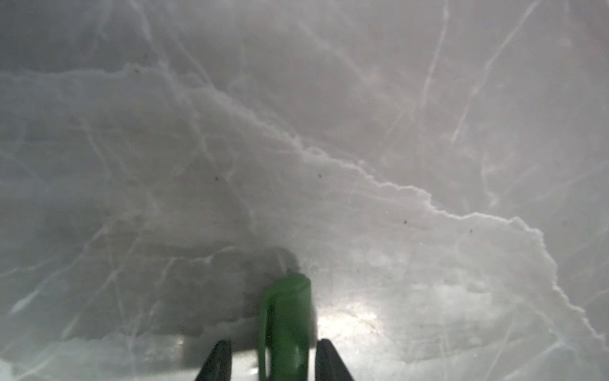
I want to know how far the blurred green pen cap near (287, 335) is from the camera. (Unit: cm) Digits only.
8.6

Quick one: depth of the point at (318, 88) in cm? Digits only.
8.7

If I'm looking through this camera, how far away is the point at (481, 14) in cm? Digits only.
9.6

